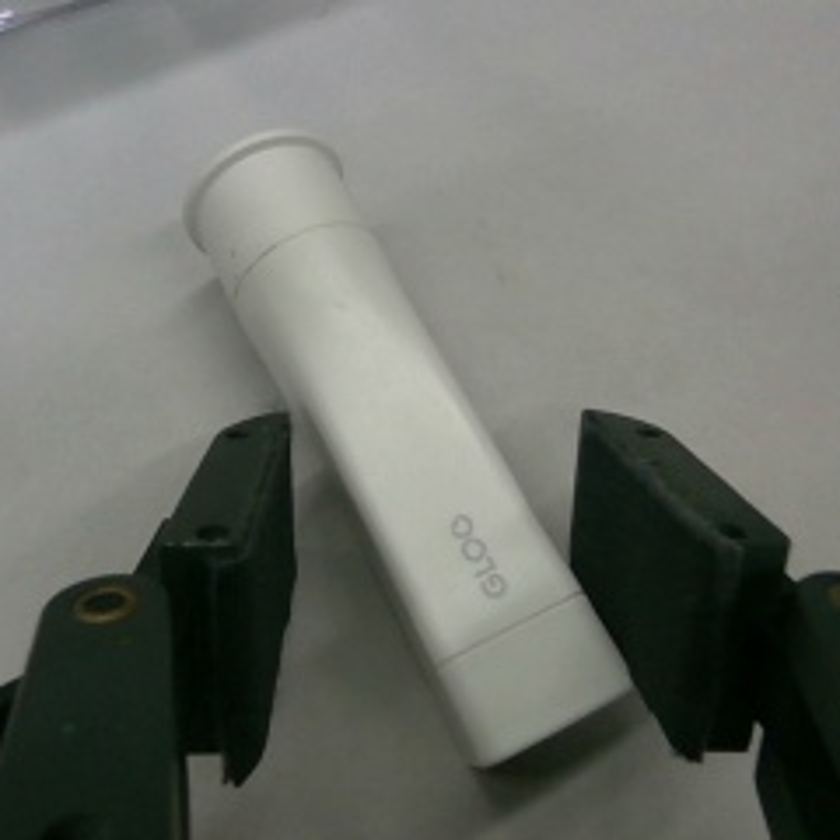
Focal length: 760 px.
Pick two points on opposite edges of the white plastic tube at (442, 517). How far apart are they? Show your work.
Physical span ≈ 8.8 cm
Edge pixels: (244, 141), (554, 729)
Apparent span = √((554 − 244)² + (729 − 141)²) = 665 px
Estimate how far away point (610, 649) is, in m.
0.083
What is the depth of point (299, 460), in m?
0.116
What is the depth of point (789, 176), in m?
0.145
